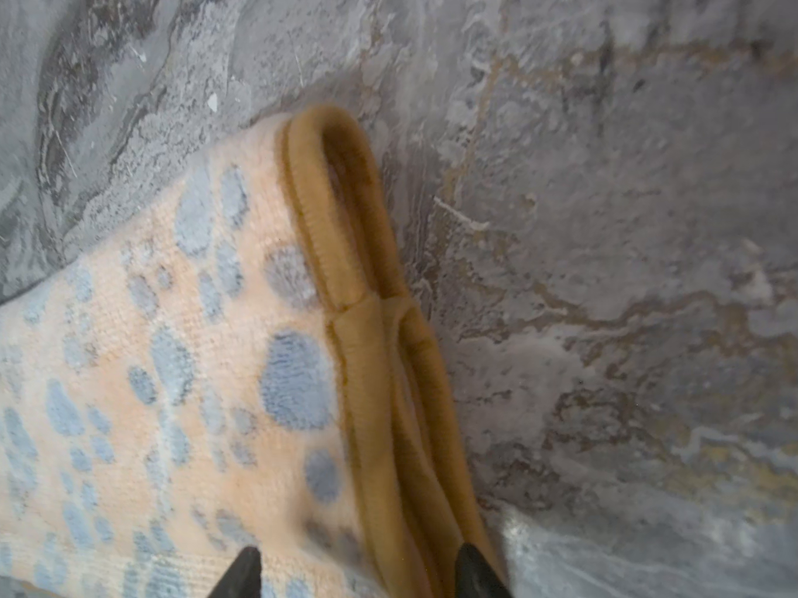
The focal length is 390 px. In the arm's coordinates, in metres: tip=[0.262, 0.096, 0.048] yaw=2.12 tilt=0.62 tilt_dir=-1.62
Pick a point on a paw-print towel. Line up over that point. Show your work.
Paw-print towel: at (199, 400)
Where the gripper would land: (353, 568)
Error right in the picture ≈ -0.053 m
Error up in the picture ≈ 0.032 m
Picture right, in the arm's axes = (cos(yaw), sin(yaw)) = (cos(2.12), sin(2.12)) = (-0.522, 0.853)
Picture up, in the arm's axes = (-sin(yaw), cos(yaw)) = (-0.853, -0.522)
Move = error right × picture right + error up × picture up = -0.053 × (-0.522, 0.853) + 0.032 × (-0.853, -0.522) = (0.000, -0.062) m
Target = tip + move = (0.262, 0.096) + (0.000, -0.062) = (0.262, 0.034) m
Length of the move = √(0.000² + (-0.062)²) = 0.062 m
Lined up before the move (within 0.02 m)? 0.062 ≥ 0.02, so no
